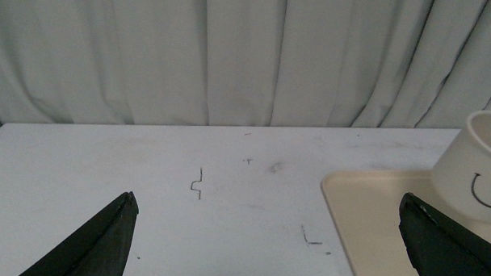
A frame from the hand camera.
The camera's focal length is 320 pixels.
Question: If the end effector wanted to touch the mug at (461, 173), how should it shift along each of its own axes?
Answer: 249 millimeters to the right; 155 millimeters down; 208 millimeters forward

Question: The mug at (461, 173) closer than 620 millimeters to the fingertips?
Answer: yep

